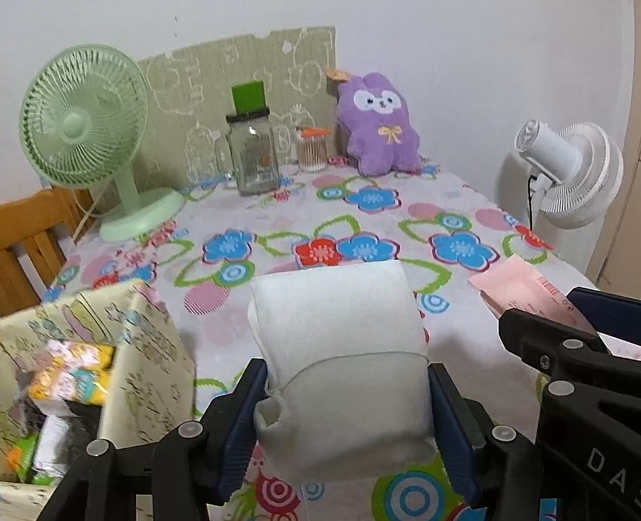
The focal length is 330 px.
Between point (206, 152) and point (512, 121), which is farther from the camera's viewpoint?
point (512, 121)

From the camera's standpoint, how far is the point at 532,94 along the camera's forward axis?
2.191 ft

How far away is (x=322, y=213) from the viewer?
0.459 meters

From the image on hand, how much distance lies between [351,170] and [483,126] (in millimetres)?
398

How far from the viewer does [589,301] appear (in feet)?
0.378

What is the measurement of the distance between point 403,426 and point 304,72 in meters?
0.645

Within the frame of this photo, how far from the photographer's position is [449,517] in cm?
13.9

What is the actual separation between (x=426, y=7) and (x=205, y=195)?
60.0 cm

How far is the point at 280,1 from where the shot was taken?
0.480 metres

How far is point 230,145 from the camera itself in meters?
0.498

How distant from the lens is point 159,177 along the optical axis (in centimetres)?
61.8

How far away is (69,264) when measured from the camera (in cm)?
44.5

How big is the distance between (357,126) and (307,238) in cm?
26.8

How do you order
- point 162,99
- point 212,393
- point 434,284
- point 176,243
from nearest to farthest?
point 212,393, point 434,284, point 176,243, point 162,99

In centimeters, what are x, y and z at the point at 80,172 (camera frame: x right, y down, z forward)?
(-34.6, -13.1, 37.1)

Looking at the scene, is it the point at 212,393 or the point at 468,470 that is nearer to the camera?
the point at 468,470

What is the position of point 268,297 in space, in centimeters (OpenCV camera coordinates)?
(-2.0, 1.4, 12.5)
